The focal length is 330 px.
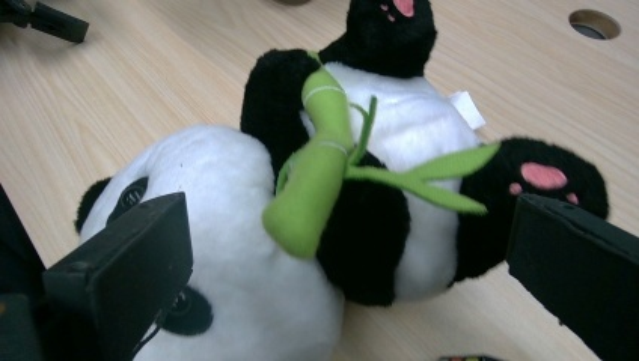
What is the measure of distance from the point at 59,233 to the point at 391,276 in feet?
0.76

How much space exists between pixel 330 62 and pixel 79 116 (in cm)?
24.3

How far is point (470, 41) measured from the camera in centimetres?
32.7

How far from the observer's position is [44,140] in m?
0.27

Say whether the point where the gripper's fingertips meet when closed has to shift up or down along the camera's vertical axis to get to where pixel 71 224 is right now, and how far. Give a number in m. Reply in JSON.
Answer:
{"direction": "down", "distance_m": 0.026}

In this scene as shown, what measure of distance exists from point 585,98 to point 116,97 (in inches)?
16.53

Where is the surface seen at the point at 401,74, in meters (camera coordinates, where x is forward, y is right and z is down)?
(0.160, 0.040, -0.052)

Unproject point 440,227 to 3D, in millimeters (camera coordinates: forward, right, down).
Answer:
(132, 49, 19)

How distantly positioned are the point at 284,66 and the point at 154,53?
233mm

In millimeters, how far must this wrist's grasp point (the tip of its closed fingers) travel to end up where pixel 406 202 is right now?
32

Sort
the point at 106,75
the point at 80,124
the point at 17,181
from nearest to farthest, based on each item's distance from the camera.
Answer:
the point at 17,181
the point at 80,124
the point at 106,75

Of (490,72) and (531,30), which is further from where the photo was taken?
(531,30)

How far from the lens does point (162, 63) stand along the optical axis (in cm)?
31.3

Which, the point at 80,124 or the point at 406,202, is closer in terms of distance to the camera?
the point at 406,202

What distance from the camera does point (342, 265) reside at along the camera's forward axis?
14.2 cm

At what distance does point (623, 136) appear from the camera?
270 mm

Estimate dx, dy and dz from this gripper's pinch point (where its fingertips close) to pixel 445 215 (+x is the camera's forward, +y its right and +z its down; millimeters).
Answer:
(19, 42, 8)

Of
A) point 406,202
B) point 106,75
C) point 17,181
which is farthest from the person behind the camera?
point 106,75

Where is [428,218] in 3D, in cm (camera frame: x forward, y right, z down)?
(13.1, 4.4, 1.6)

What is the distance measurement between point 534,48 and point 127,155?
0.39 meters

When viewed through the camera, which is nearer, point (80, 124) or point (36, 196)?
point (36, 196)

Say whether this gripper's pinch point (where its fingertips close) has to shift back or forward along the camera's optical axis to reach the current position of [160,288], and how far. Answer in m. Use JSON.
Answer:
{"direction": "back", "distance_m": 0.042}

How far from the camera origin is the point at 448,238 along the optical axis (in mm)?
135

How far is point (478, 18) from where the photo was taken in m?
0.34

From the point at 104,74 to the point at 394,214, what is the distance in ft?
1.02

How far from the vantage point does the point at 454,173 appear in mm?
126

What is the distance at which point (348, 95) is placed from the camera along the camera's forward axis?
15.0 centimetres
